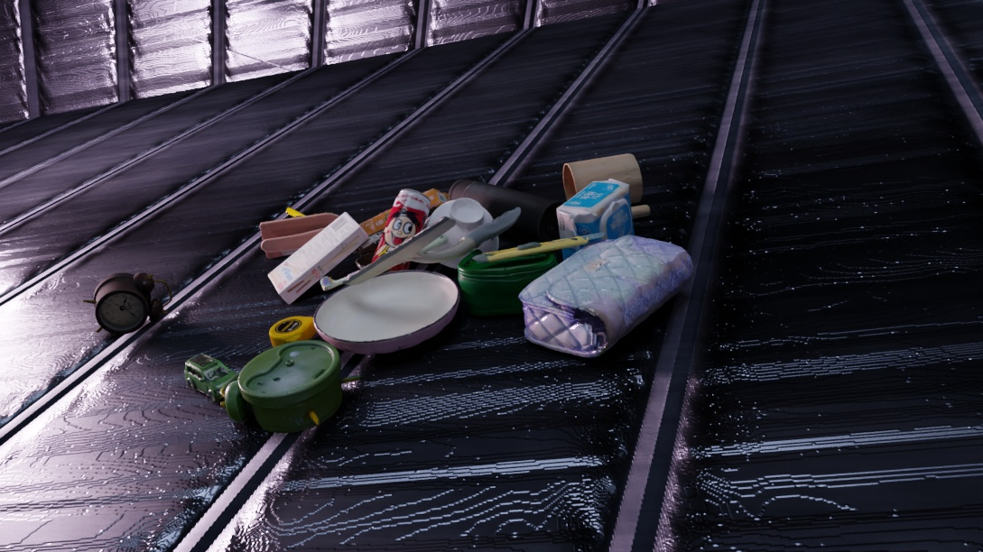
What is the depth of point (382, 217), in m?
1.286
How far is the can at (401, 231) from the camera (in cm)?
120.5
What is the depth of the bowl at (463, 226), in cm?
120.6
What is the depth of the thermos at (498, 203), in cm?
130.2
